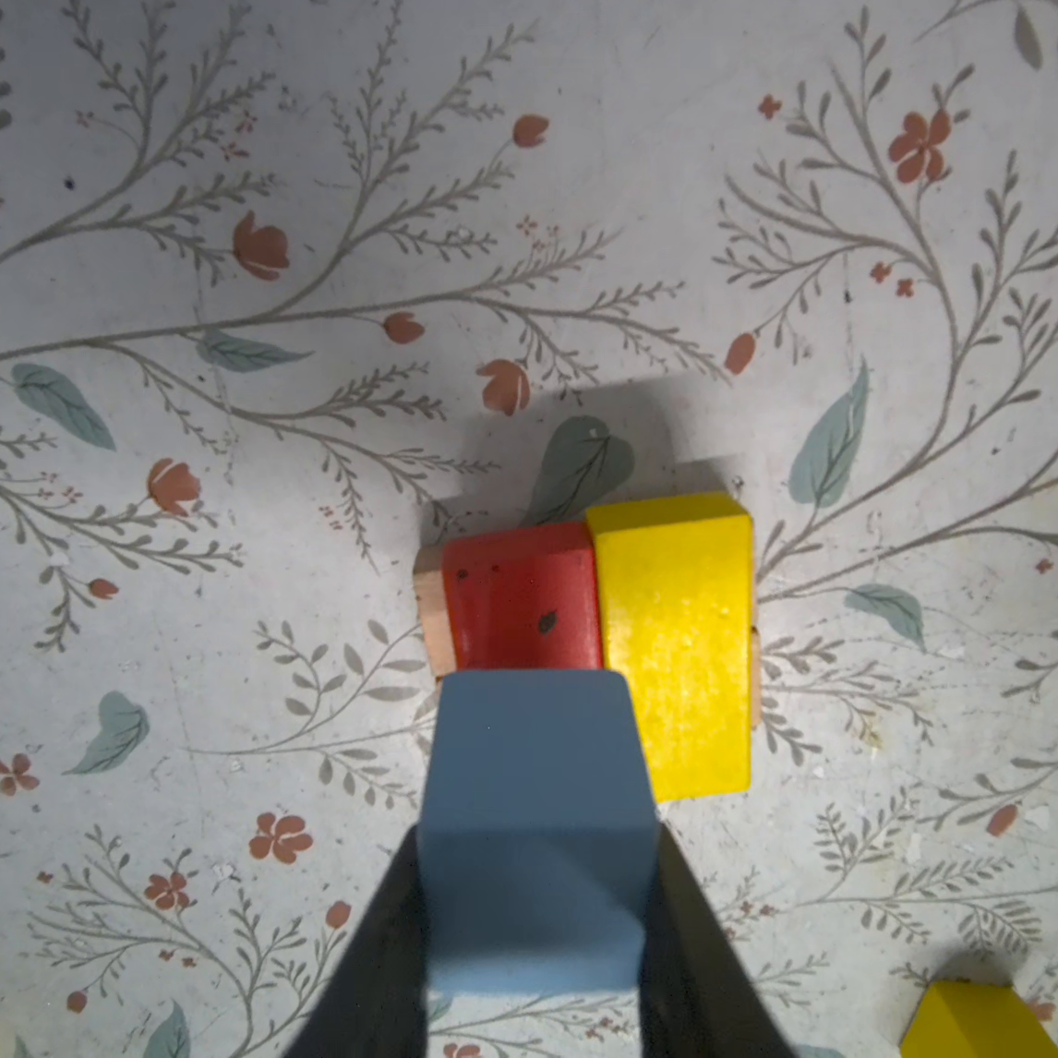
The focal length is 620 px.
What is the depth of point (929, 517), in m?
0.15
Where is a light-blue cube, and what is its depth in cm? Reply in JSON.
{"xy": [534, 842], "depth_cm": 7.6}
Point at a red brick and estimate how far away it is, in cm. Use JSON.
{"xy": [524, 602], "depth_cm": 12.1}
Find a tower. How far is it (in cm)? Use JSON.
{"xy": [677, 622], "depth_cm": 12.3}
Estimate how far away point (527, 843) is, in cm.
7.6
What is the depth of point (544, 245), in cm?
12.9
